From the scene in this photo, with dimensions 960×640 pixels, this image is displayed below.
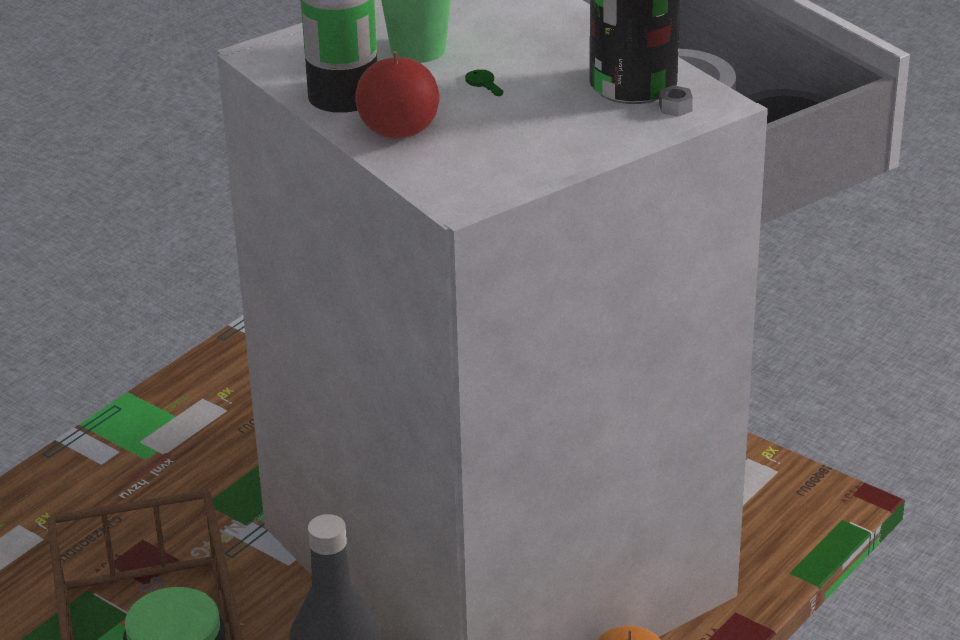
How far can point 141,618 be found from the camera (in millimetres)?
1898

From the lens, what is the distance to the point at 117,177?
4.439 metres

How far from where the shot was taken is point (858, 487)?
2.234 m

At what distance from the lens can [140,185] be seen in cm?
441.1

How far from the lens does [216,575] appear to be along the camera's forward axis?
6.985ft

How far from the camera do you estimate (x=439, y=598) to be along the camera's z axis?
1.901 m

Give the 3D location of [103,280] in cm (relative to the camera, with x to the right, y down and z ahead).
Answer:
(-71.6, -7.5, 412.7)

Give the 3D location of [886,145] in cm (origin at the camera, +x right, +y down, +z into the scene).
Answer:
(36.4, -15.6, 194.5)

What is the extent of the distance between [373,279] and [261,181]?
7.18 inches

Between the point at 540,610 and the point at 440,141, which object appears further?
the point at 540,610

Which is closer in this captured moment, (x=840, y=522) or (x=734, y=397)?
(x=734, y=397)

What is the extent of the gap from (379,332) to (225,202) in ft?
8.475

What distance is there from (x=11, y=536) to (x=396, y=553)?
0.473 m

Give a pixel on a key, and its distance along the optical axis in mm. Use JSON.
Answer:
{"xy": [483, 80], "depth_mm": 1839}

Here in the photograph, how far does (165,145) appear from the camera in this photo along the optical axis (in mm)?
4542

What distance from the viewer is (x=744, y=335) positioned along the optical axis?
6.294 feet

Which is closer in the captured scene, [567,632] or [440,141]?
[440,141]

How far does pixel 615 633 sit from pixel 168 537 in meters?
0.498
